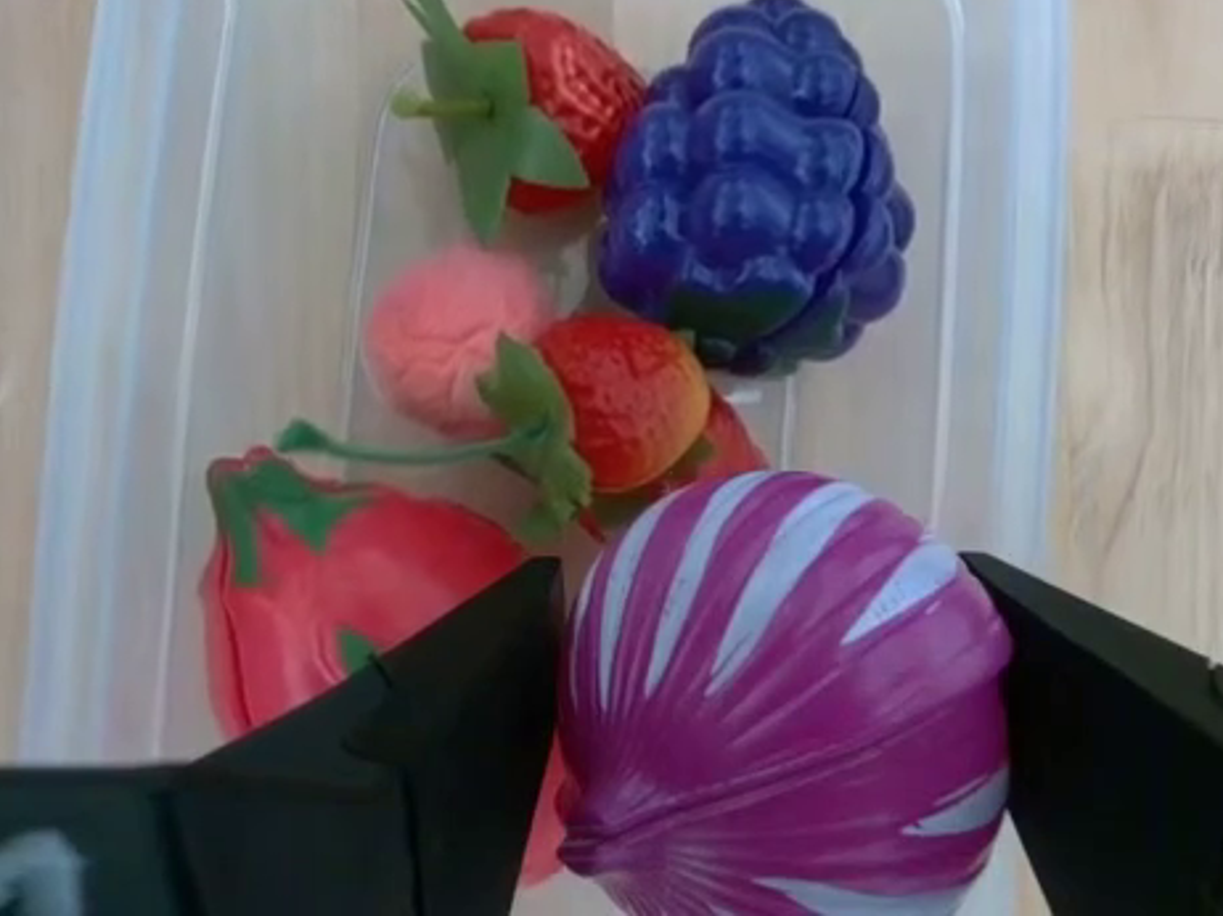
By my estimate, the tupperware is 145 mm from the camera.
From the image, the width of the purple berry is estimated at 47 mm.
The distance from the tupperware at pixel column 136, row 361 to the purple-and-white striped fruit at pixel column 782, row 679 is 127 mm.
